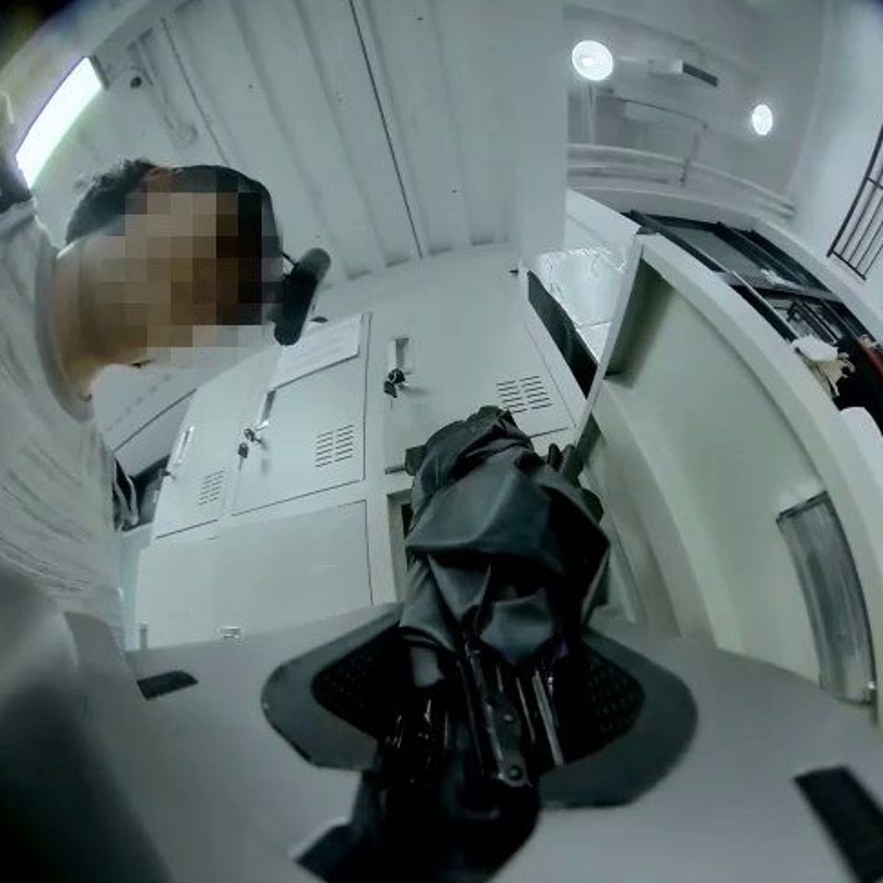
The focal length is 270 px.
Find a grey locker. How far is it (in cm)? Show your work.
Location: (464, 351)
Opposite edges: (369, 389), (537, 350)
Size in the image = sqrt((537 - 369)^2 + (389 - 350)^2) = 172 px
Real size: about 28.3 cm
Distance from the camera = focal length * real size / size in the image = 270 * 28.3 / 172 = 44.4 cm
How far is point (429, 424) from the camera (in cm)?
37.2
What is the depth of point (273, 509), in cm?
35.0
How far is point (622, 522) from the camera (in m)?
0.268
